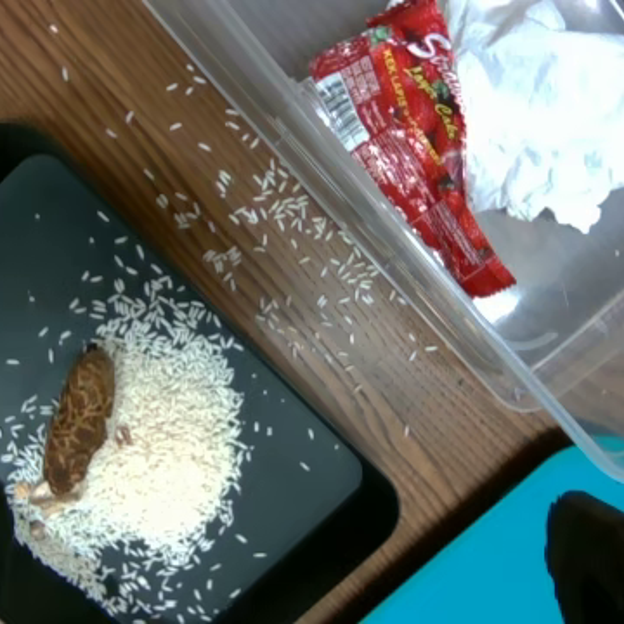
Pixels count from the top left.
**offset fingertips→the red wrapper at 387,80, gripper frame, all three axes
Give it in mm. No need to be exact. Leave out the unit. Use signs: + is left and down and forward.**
[-45, -56, +195]

